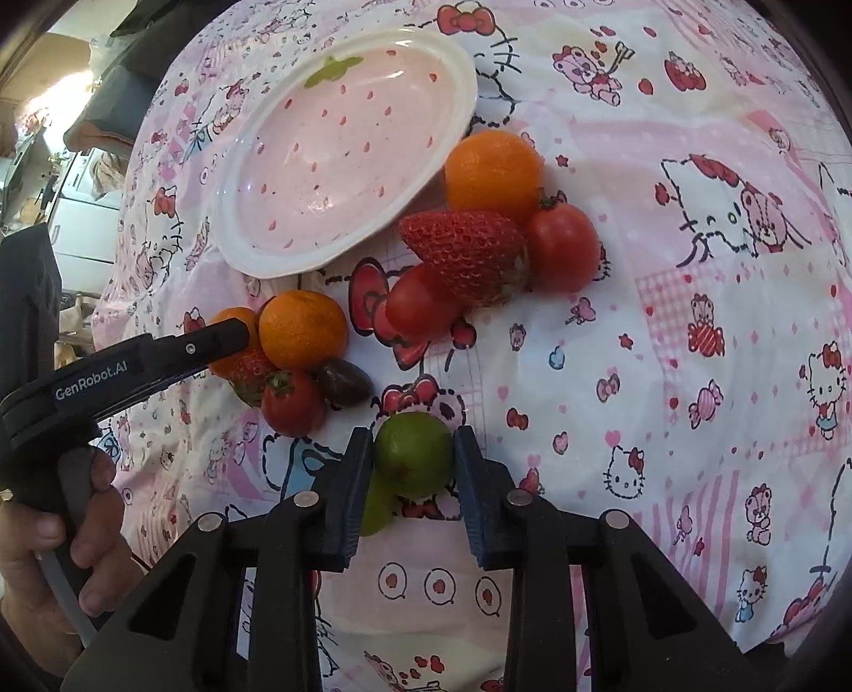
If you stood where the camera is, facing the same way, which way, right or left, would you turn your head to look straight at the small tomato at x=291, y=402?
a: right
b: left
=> b
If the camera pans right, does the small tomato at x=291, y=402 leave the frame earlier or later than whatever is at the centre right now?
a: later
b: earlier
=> b
